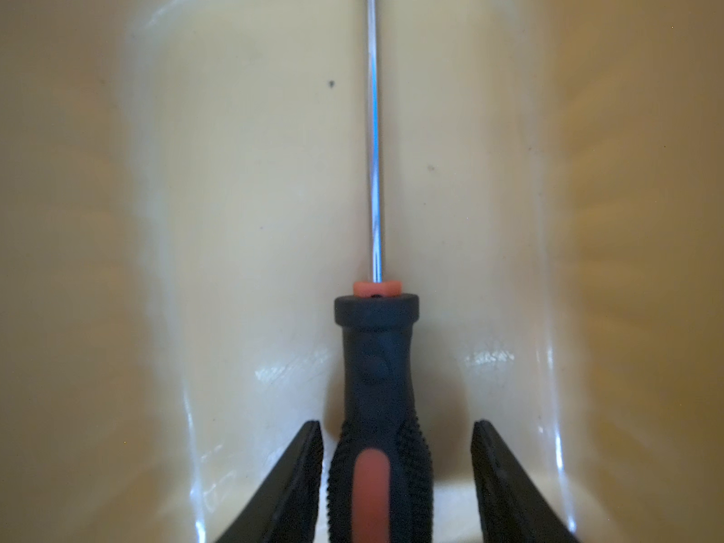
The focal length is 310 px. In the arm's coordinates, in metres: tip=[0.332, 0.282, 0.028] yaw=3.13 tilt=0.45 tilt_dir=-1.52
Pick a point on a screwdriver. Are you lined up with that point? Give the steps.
Screwdriver: pixel (378, 367)
Where the gripper would land: (401, 438)
Gap right in the picture ≈ -0.005 m
Gap up in the picture ≈ 0.025 m
Picture right, in the arm's axes = (cos(yaw), sin(yaw)) = (cos(3.13), sin(3.13)) = (-1.000, 0.012)
Picture up, in the arm's axes = (-sin(yaw), cos(yaw)) = (-0.012, -1.000)
Move = gap right × picture right + gap up × picture up = -0.005 × (-1.000, 0.012) + 0.025 × (-0.012, -1.000) = (0.005, -0.025) m
Goal = tip + move = (0.332, 0.282) + (0.005, -0.025) = (0.337, 0.257) m
Distance to move = √(0.005² + (-0.025)²) = 0.025 m
Lined up (within 0.02 m)? 0.025 ≥ 0.02, so no
